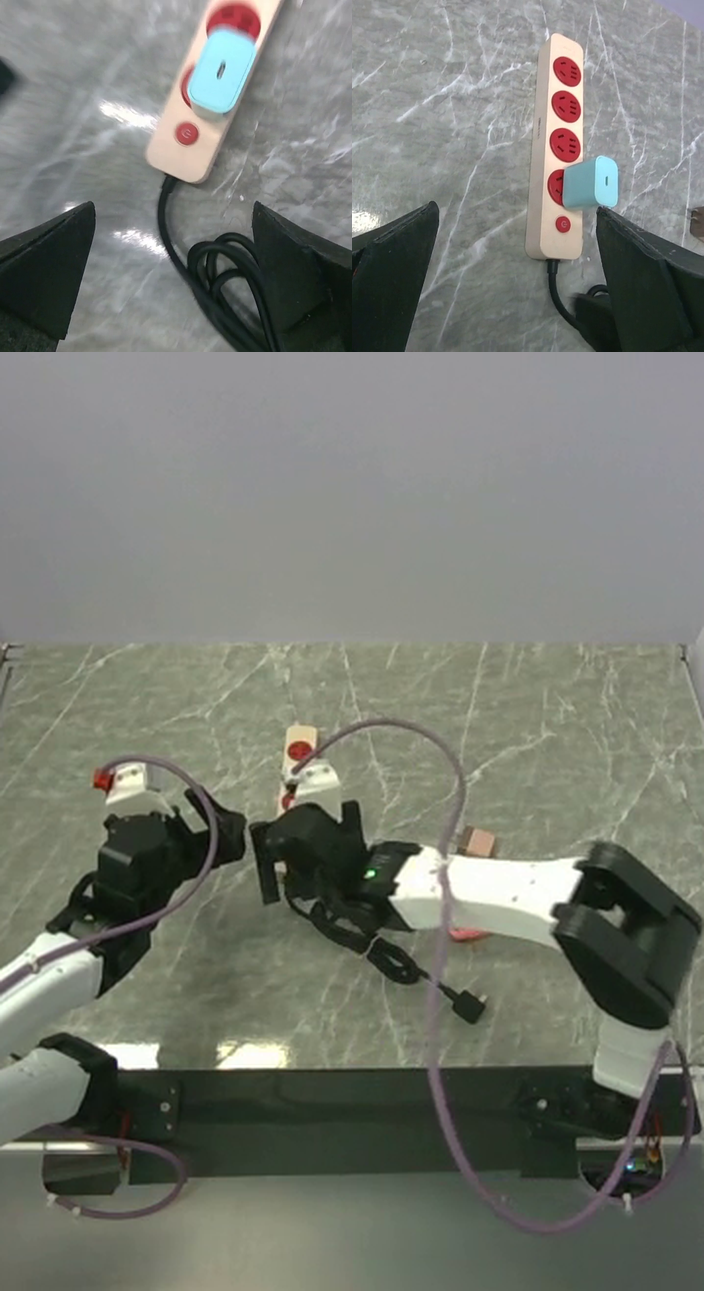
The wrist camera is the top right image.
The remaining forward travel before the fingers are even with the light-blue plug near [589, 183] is 6.8 centimeters.
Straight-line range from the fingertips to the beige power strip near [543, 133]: 15.5 centimeters.
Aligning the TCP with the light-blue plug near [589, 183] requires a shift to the right.
